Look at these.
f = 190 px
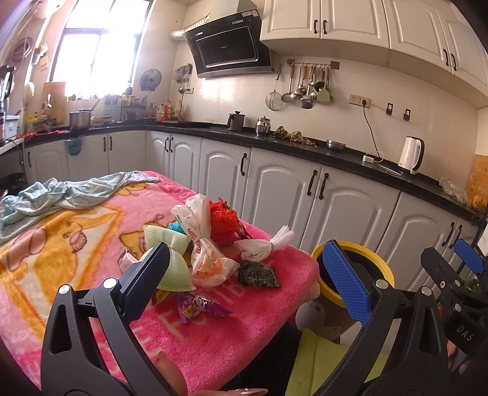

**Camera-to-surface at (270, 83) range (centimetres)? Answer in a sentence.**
The surface at (270, 83) lies at roughly 138.4 cm from the camera.

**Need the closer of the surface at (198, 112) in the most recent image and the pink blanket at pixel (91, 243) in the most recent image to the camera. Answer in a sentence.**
Of the pink blanket at pixel (91, 243) in the most recent image and the surface at (198, 112) in the most recent image, the one nearer the lens is the pink blanket at pixel (91, 243) in the most recent image.

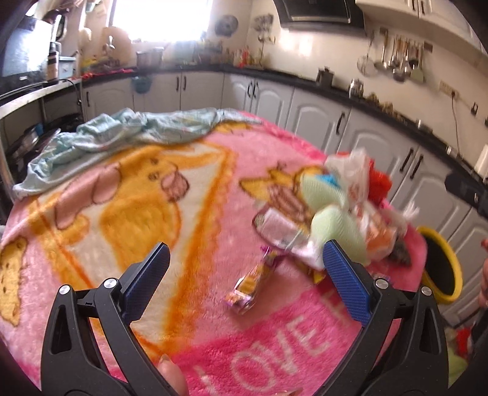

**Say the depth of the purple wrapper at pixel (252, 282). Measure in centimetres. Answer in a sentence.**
Along the camera's viewing axis, the purple wrapper at pixel (252, 282) is 16.9 cm out.

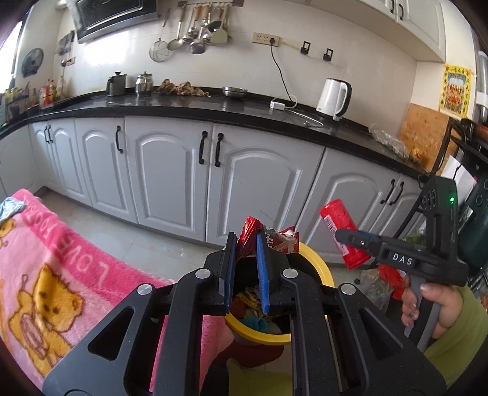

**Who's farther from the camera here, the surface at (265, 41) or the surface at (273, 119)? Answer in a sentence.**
Seen from the camera, of the surface at (265, 41) and the surface at (273, 119) the further one is the surface at (265, 41).

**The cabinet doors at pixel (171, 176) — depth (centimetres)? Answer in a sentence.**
Relative to the camera, the cabinet doors at pixel (171, 176) sit at a depth of 74.3 cm.

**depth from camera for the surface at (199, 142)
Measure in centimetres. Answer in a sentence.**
The distance from the camera to the surface at (199, 142) comes out to 64.9 cm.

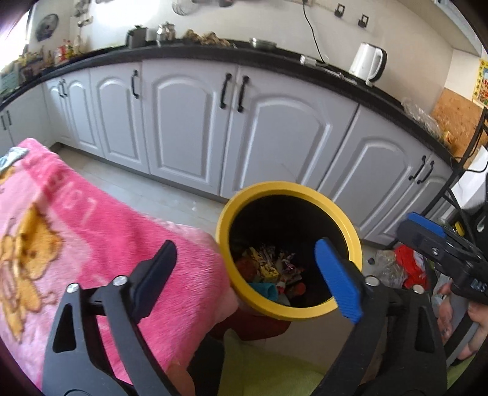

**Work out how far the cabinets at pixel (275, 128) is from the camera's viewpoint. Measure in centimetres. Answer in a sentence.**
The camera is separated from the cabinets at pixel (275, 128) by 60.5 cm.

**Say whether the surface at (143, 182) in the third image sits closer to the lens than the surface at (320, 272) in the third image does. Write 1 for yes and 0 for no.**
0

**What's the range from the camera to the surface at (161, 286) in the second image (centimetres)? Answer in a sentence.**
The scene depth at the surface at (161, 286) in the second image is 16.4 cm.

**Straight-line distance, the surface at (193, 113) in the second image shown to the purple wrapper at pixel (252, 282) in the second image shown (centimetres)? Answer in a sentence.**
The surface at (193, 113) in the second image shown and the purple wrapper at pixel (252, 282) in the second image shown are 55.2 cm apart.

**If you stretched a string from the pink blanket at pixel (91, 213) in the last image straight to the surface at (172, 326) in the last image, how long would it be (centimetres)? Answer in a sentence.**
A straight line from the pink blanket at pixel (91, 213) in the last image to the surface at (172, 326) in the last image would be 18.9 cm long.

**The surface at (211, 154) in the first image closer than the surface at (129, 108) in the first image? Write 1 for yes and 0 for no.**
1

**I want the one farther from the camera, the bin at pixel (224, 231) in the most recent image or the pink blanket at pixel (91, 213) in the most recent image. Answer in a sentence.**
Depth comparison of the bin at pixel (224, 231) in the most recent image and the pink blanket at pixel (91, 213) in the most recent image: the farther is the bin.

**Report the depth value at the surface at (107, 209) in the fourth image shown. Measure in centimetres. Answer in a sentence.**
The camera is separated from the surface at (107, 209) in the fourth image shown by 21.2 cm.

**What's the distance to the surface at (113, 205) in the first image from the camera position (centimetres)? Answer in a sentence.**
Measured from the camera, the surface at (113, 205) in the first image is 46.2 cm away.

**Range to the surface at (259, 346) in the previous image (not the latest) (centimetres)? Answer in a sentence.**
The surface at (259, 346) in the previous image (not the latest) has a depth from the camera of 41.4 cm.

